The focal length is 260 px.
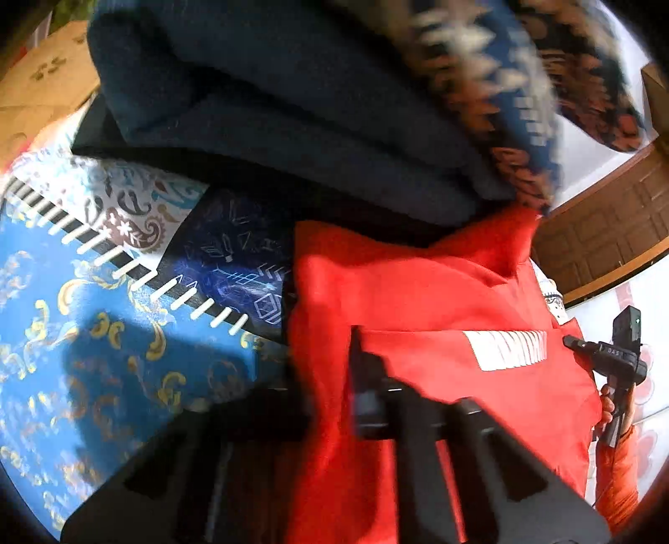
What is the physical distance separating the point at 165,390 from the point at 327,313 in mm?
80

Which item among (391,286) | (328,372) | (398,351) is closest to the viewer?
(328,372)

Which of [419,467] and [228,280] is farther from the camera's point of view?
[228,280]

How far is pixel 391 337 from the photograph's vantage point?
4.81 inches

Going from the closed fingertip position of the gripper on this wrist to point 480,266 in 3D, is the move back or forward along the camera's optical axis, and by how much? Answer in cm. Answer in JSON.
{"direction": "forward", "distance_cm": 2.2}

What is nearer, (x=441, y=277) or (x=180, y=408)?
(x=180, y=408)

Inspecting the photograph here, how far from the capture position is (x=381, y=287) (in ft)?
0.453

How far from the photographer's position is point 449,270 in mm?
149

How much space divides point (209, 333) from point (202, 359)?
0.48 inches

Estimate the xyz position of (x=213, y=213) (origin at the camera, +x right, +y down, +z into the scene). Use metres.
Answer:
(-0.062, -0.029, 0.119)

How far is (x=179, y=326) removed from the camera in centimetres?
9.2

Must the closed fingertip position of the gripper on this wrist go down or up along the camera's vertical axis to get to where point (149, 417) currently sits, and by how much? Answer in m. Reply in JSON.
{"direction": "down", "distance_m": 0.023}

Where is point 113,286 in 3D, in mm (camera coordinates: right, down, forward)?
(-86, 6, 72)

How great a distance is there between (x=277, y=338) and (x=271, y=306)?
0.016m

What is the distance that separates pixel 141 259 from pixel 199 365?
0.170ft

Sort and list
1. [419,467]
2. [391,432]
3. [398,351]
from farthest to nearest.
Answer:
[398,351], [391,432], [419,467]

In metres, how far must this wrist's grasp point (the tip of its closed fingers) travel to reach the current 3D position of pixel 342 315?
0.017

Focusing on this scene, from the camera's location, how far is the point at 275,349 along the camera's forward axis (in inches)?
4.73

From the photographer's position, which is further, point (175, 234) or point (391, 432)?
point (175, 234)

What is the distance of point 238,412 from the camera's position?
7.1 cm

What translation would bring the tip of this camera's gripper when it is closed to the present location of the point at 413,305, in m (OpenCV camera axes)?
(0.044, -0.015, 0.007)

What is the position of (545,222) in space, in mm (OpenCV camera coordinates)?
(1821, -409, 1639)

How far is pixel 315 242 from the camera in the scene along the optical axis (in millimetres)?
139

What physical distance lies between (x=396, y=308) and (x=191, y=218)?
0.379 ft

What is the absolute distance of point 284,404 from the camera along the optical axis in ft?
0.251

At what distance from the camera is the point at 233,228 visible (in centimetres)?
12.5
